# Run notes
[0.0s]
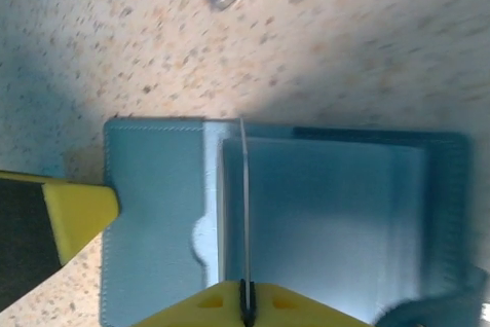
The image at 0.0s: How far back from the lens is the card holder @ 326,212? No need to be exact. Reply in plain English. About 15 cm from the camera.
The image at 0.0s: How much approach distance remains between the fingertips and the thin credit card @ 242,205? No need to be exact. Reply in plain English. Roughly 7 cm ahead of the tips.
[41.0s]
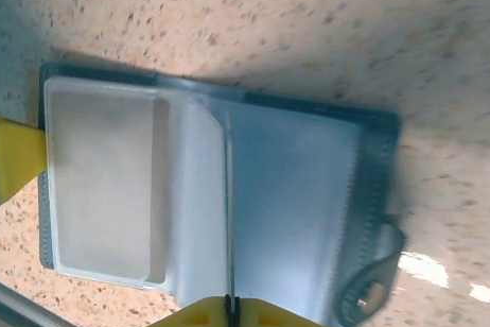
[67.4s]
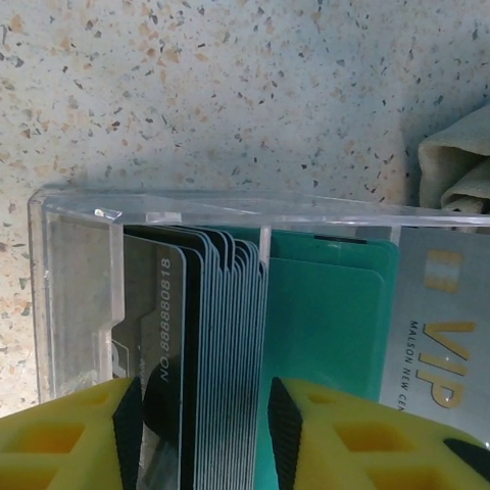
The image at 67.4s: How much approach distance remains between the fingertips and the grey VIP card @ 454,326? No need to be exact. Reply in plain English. 2 cm ahead.
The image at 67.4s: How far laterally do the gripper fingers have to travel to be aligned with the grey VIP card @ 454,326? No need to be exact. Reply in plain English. It's 7 cm right.
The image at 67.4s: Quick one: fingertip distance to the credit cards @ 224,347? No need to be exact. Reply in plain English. The fingertips are 2 cm from the credit cards @ 224,347.
